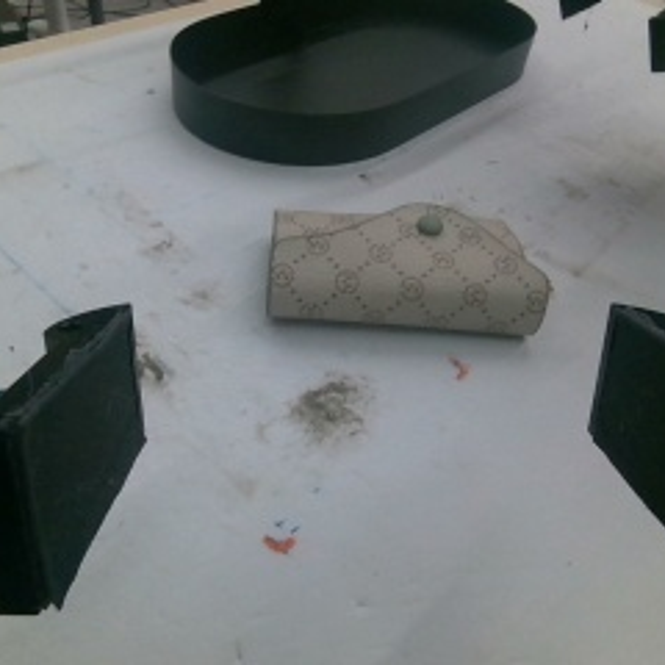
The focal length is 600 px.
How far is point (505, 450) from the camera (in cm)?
20.4
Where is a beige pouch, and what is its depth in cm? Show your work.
Pixel: (422, 267)
Opposite edges: (273, 254), (544, 275)
Span in pixels = √((544 - 273)² + (275 - 254)²) = 272 px
Real span ≈ 10.4 cm
Distance from the camera = focal length · real span / span in pixels = 600 · 10.4 / 272 = 22.9 cm
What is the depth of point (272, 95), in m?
0.387
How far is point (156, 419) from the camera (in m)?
0.200
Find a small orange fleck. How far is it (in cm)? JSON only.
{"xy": [281, 547], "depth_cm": 17.2}
